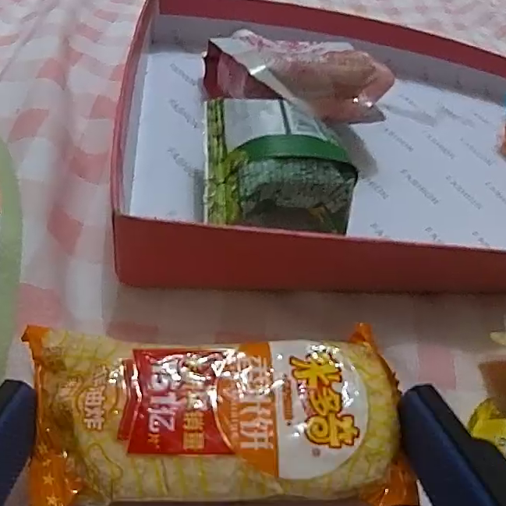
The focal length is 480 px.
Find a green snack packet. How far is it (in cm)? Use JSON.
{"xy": [276, 170], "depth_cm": 14.9}
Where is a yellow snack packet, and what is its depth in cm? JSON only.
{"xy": [259, 420], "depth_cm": 10.0}
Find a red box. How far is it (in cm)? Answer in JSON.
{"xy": [164, 244], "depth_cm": 13.5}
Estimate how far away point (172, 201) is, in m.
0.175
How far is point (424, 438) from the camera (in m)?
0.093
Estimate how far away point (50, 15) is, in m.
0.229
